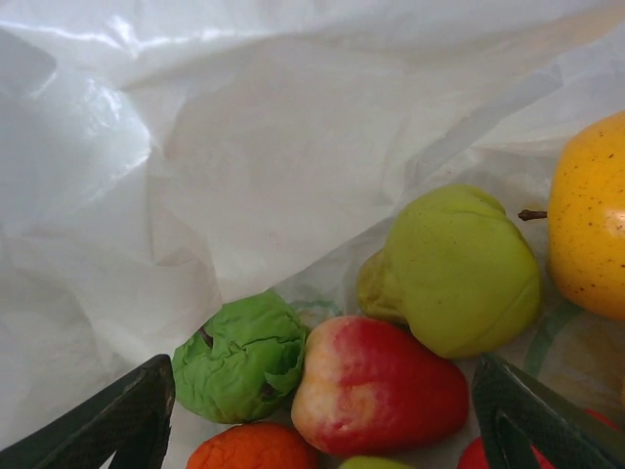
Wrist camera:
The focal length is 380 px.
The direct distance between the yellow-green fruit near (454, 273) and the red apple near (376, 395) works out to 5.7 cm.
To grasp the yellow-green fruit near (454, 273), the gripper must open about 6.6 cm.
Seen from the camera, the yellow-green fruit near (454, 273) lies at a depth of 14.0 cm.
